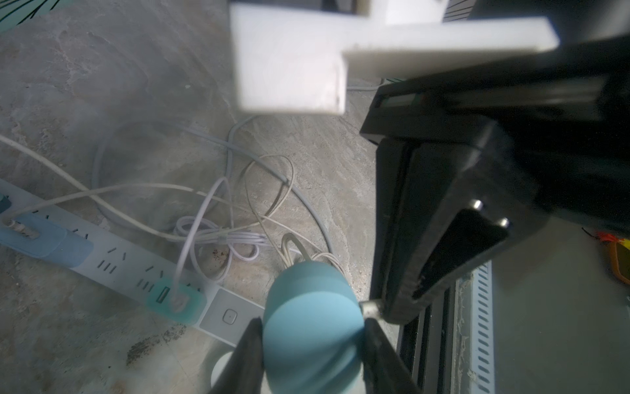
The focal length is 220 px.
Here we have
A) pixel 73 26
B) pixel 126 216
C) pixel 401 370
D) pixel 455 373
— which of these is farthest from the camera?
pixel 73 26

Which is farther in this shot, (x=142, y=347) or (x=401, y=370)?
(x=142, y=347)

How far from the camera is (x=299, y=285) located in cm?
8.5

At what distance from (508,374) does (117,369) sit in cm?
49.5

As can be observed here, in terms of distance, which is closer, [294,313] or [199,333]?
[294,313]

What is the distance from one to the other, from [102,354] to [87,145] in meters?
0.243

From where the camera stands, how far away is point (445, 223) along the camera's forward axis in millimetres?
82

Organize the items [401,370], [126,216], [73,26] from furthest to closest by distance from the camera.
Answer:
[73,26] → [126,216] → [401,370]

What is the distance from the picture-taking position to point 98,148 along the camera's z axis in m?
0.297

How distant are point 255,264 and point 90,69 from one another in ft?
1.254

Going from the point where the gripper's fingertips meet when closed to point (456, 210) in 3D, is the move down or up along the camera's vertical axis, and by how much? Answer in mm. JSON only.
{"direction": "up", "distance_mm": 47}

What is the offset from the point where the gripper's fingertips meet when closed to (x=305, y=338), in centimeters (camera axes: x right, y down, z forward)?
(-0.2, -0.3, -1.3)

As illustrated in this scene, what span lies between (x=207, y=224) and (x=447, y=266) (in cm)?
27.9

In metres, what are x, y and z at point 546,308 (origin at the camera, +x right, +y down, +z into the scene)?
(0.417, 0.176, 0.388)

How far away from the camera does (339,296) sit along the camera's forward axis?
0.082 metres

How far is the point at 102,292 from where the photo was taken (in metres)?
0.238

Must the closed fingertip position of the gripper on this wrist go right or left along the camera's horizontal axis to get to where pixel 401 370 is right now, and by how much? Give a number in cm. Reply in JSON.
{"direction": "right", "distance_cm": 2.7}

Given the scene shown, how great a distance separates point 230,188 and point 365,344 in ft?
0.929

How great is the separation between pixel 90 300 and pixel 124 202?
10.7cm

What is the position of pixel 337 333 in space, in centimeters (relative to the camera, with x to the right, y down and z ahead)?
(1.0, 4.7, 8.3)

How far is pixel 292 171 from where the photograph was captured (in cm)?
35.7

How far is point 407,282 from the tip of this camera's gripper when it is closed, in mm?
46

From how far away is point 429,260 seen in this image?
9.9 cm

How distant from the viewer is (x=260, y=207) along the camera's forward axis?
1.065 feet

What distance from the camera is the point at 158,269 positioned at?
0.236 meters

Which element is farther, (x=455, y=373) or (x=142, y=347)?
(x=455, y=373)

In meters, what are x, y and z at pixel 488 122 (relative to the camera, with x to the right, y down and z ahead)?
(0.055, -0.023, 0.068)
